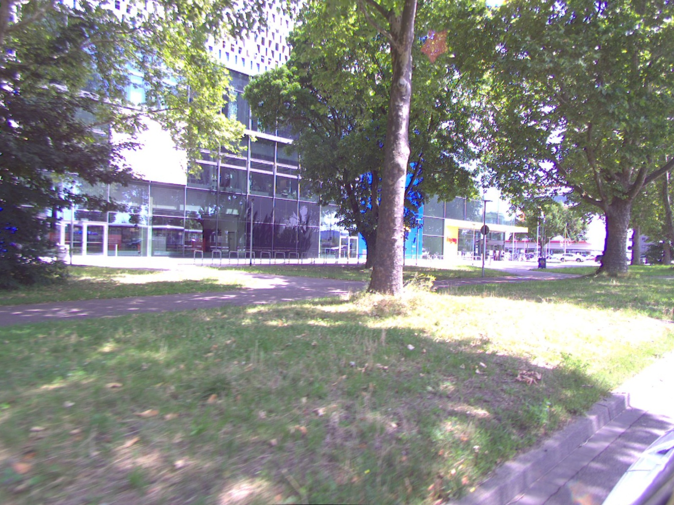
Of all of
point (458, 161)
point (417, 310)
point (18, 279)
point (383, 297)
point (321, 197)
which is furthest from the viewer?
point (458, 161)

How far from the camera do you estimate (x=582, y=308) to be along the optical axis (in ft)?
30.3

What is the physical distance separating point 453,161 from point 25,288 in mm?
28871

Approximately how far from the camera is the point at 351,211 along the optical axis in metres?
29.7

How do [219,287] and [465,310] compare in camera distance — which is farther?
[219,287]

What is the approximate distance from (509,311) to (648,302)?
15.2 ft

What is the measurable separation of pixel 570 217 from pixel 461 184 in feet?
176

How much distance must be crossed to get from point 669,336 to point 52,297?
1358 centimetres

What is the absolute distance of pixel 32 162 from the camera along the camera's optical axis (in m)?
11.3

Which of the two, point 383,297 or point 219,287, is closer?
point 383,297

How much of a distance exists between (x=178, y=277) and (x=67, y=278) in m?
4.07

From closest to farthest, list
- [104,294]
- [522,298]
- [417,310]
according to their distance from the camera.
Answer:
[417,310], [522,298], [104,294]

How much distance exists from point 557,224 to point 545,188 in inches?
1882

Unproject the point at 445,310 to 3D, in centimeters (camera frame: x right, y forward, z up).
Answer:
(207, 810, -107)

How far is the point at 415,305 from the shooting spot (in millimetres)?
8291

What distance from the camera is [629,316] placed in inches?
328

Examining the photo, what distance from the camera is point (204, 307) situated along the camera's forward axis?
348 inches

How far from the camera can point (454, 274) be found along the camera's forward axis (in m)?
25.2

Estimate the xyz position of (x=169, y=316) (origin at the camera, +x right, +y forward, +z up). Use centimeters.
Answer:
(-300, 736, -109)

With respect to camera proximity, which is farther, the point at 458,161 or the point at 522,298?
the point at 458,161

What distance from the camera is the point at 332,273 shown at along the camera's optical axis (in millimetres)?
23378

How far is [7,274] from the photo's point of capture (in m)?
13.2

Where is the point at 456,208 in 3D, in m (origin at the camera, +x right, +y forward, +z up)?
(21.56, 76.96, 7.81)
